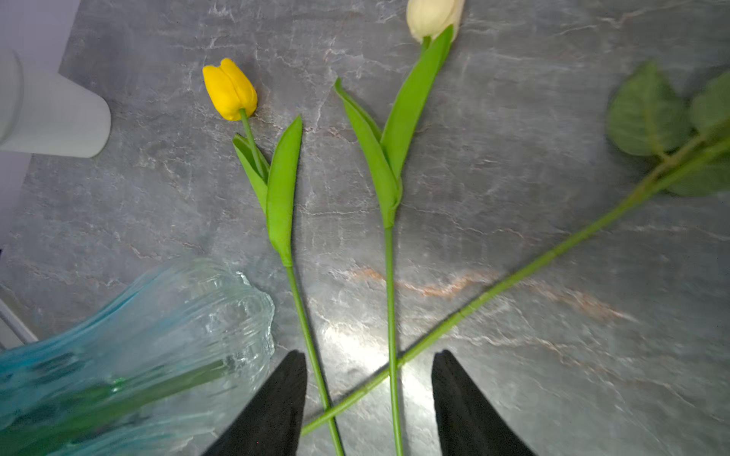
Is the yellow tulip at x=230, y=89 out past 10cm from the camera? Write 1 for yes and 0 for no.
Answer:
1
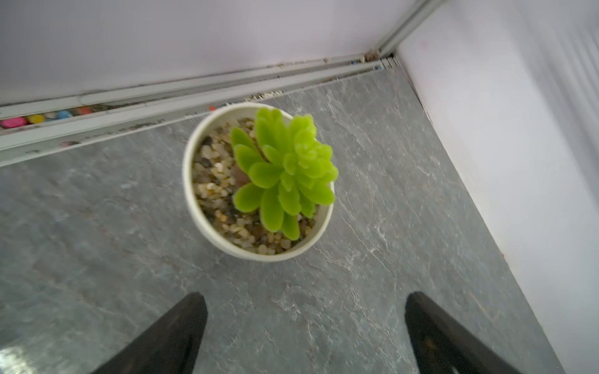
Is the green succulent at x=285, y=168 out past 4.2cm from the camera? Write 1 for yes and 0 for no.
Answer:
1
